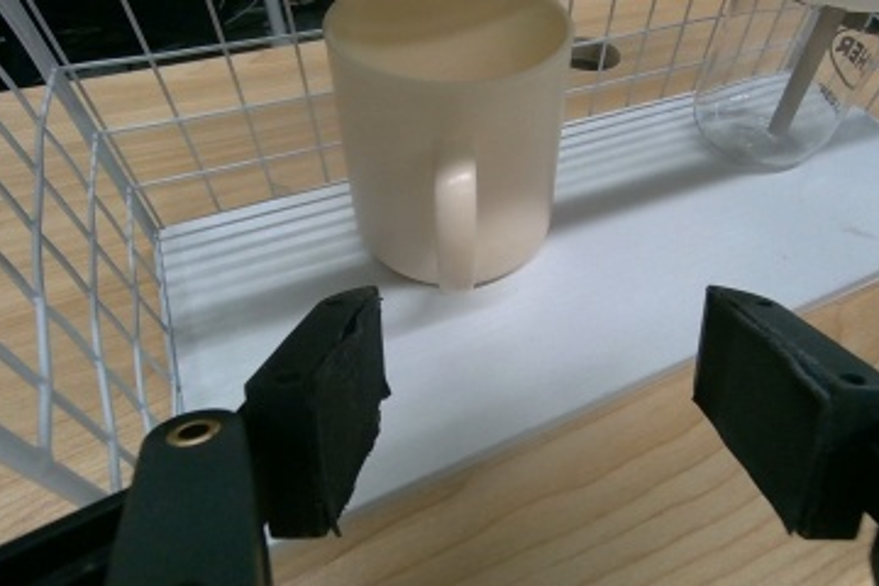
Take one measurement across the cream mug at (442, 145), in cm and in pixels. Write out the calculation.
Actual size ~ 7.4 cm
Endpoints: (343, 145), (557, 145)
Size in the image = 557 - 343 = 214 px
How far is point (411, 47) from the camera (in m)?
0.194
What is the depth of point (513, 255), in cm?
21.1
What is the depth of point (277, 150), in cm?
29.4
